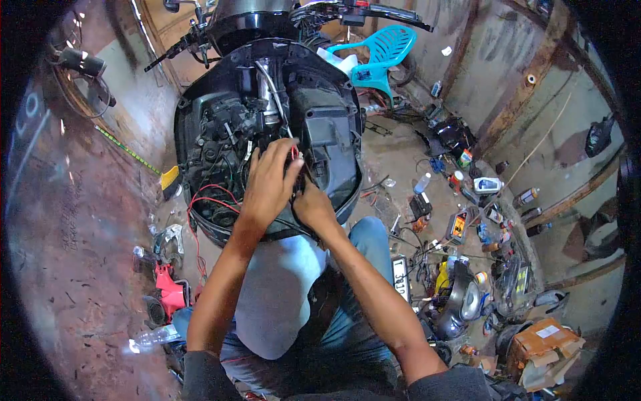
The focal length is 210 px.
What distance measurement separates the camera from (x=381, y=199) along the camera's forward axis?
1.16 m

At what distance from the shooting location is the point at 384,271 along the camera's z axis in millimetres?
493

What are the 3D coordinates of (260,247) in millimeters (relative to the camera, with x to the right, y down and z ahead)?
(-135, 104, 442)

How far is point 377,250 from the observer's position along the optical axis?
0.50m

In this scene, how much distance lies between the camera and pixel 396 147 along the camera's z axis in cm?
134.4

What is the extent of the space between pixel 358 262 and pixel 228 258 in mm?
211

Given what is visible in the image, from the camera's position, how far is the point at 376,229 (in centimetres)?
52.6

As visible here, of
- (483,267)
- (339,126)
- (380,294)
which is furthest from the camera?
(483,267)

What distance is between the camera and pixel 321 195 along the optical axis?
39.5 centimetres

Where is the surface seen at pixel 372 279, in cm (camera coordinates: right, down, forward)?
(8.4, 12.7, 31.2)

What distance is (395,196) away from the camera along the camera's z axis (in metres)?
1.15

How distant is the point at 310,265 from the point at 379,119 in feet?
4.56

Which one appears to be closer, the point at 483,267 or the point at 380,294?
the point at 380,294

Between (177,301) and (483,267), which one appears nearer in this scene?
(177,301)

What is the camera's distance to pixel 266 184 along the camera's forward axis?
0.32 meters

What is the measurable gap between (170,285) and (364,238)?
1.03m

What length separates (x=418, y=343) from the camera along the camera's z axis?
23.6 cm

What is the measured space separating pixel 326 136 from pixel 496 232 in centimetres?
122.5

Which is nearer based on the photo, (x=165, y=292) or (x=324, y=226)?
(x=324, y=226)

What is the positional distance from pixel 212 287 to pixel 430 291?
999 mm

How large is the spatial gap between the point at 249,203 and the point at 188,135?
0.20 m

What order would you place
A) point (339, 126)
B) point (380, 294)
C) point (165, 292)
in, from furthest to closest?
point (165, 292) > point (339, 126) > point (380, 294)

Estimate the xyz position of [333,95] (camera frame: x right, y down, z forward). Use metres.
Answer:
(0.028, -0.234, 0.408)
